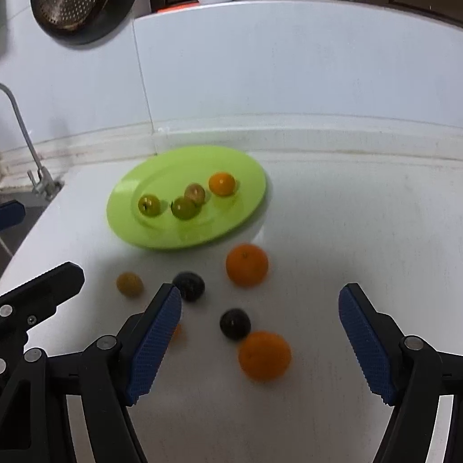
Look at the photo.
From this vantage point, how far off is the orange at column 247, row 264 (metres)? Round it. 0.25 m
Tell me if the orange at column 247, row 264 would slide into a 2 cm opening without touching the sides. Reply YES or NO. NO
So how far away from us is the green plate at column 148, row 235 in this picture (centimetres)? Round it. 30 cm
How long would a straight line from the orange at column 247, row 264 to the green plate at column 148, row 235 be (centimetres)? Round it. 13 cm
